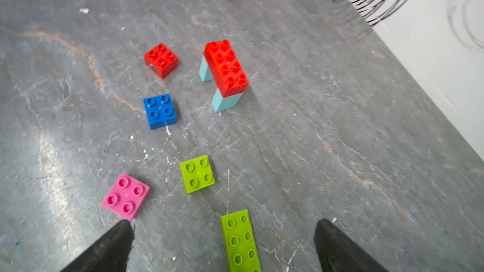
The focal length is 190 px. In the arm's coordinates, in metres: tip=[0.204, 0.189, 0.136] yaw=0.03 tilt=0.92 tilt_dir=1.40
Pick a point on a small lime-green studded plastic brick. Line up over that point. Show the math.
Small lime-green studded plastic brick: pixel (244, 266)
Where the gripper would land: (197, 217)
Offset right in the image ≈ 0.051 m
Offset up in the image ≈ -0.043 m
Image right, in the arm's axes = (cos(yaw), sin(yaw)) = (cos(0.03), sin(0.03)) = (1.000, 0.030)
Image up, in the arm's axes = (-sin(yaw), cos(yaw)) = (-0.030, 1.000)
Move = offset right × image right + offset up × image up = 0.051 × (1.000, 0.030) + (-0.043) × (-0.030, 1.000) = (0.052, -0.041) m
Target = tip + move = (0.204, 0.189) + (0.052, -0.041) = (0.256, 0.148) m
Distance to move = √(0.052² + (-0.041)²) = 0.066 m
Already lined up (within 0.02 m)? 0.066 ≥ 0.02, so no
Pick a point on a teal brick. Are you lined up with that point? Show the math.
Teal brick: pixel (222, 103)
Where the gripper would land: (197, 217)
Offset right in the image ≈ 0.022 m
Offset up in the image ≈ 0.125 m
Image right, in the arm's axes = (cos(yaw), sin(yaw)) = (cos(0.03), sin(0.03)) = (1.000, 0.030)
Image up, in the arm's axes = (-sin(yaw), cos(yaw)) = (-0.030, 1.000)
Move = offset right × image right + offset up × image up = 0.022 × (1.000, 0.030) + 0.125 × (-0.030, 1.000) = (0.018, 0.126) m
Target = tip + move = (0.204, 0.189) + (0.018, 0.126) = (0.222, 0.315) m
Distance to move = √(0.018² + 0.126²) = 0.127 m
Lined up (within 0.02 m)? 0.127 ≥ 0.02, so no
